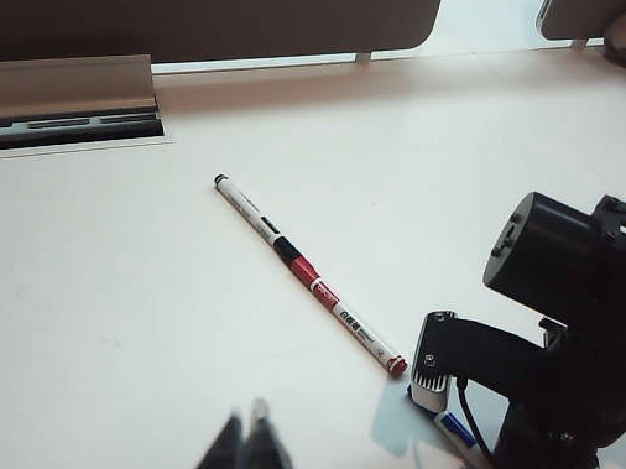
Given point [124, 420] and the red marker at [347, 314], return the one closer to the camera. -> Point [124, 420]
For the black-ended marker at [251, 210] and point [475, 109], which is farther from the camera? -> Point [475, 109]
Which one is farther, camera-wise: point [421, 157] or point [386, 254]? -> Point [421, 157]
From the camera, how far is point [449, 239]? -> 60.7 cm
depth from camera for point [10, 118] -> 67.4 cm
